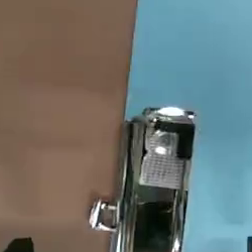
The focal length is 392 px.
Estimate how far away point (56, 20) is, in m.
0.154
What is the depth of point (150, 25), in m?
0.154
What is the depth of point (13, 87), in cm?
15.6
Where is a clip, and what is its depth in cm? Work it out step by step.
Location: (154, 219)
Edges: (89, 216), (183, 227)
Apparent span = sqrt((183 - 89)^2 + (227 - 216)^2) = 95 px
Real span: about 3.9 cm
Depth = focal length * real span / apparent span = 392 * 3.9 / 95 = 16.1 cm
